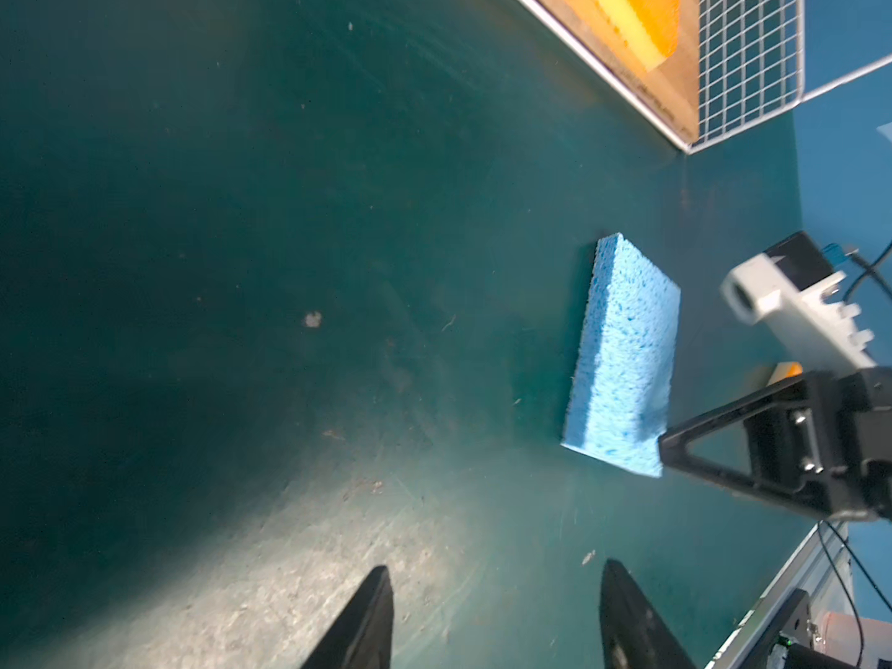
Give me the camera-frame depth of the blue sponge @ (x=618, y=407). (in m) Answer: 0.235m
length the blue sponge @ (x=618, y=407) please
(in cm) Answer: 11.7cm
